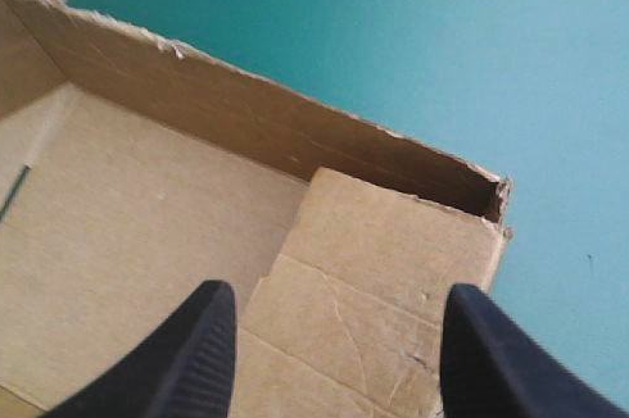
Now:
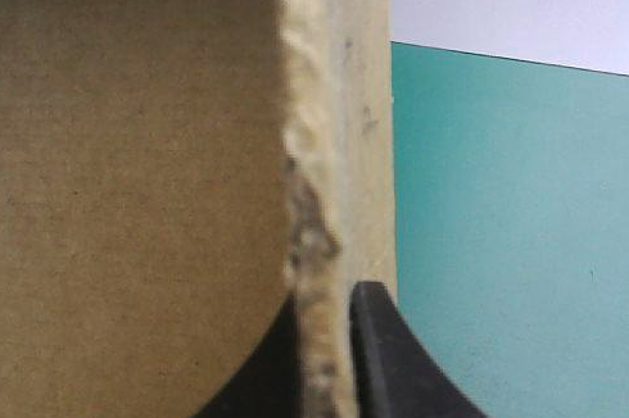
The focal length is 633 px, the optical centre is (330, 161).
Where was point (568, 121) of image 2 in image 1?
[555, 3]
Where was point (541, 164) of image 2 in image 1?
[511, 78]
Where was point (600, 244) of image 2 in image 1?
[591, 212]
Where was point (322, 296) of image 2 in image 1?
moved
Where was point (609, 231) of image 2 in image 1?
[605, 191]
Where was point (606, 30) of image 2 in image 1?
out of view
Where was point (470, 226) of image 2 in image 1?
hidden
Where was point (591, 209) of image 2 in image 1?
[581, 154]
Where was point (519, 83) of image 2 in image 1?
out of view
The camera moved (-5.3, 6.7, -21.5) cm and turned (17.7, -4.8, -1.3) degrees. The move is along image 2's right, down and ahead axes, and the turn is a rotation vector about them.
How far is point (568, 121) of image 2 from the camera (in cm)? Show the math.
Same point in image 1: (555, 3)
Lens distortion: small
Corrected for the turn = (555, 3) rotated by (-17.7, 4.8, 1.3) degrees = (611, 206)
Shift in y = 206 - 121 = 85 px
Pixels from centre = 206 - 161 = 45 px
Depth = (focal length * move down - pixels from centre * move ahead) / shift = (633 * 6.7 - 45 * (-21.5)) / 85 = (4241.1 - (-967.5)) / 85 = 5208.6 / 85 = 61.3 cm
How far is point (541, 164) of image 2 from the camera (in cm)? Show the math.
Same point in image 1: (511, 78)
Lens distortion: small
Corrected for the turn = (511, 78) rotated by (-17.7, 4.8, 1.3) degrees = (572, 281)
Shift in y = 281 - 164 = 117 px
Pixels from centre = 281 - 161 = 120 px
Depth = (focal length * move down - pixels from centre * move ahead) / shift = (633 * 6.7 - 120 * (-21.5)) / 117 = (4241.1 - (-2580)) / 117 = 6821.1 / 117 = 58.3 cm
